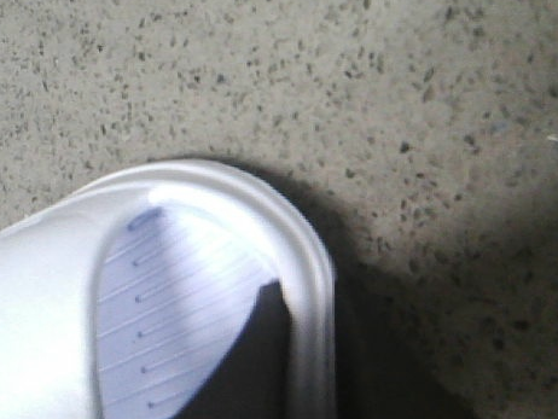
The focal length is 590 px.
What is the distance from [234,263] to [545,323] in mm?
65

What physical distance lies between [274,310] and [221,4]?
9.0cm

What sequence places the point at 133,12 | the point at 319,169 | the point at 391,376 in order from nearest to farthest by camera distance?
the point at 391,376, the point at 319,169, the point at 133,12

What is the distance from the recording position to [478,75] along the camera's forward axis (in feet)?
0.378

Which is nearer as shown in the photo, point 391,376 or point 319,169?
point 391,376

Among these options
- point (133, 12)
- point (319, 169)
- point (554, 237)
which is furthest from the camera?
point (133, 12)

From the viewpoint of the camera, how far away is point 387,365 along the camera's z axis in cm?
8.3

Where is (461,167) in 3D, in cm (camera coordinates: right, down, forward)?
(3.7, -0.8, 11.7)

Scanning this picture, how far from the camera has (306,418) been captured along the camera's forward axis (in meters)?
0.084

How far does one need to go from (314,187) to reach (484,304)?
4.5cm

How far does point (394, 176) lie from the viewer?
0.125 m

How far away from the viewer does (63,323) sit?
5.25 inches

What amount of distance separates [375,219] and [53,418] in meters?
0.080

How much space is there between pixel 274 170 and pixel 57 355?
0.062 m

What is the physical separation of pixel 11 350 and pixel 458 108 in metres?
0.112

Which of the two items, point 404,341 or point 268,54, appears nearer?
point 404,341

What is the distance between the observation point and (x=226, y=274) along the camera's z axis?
137 millimetres

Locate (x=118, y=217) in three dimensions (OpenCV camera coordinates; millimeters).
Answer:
(-37, 2, 142)

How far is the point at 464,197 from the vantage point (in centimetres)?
11.6

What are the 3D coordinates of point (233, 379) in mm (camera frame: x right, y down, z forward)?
(-6, 23, 82)

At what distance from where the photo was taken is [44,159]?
0.638ft

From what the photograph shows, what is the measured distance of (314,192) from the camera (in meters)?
0.136

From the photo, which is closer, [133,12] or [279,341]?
[279,341]
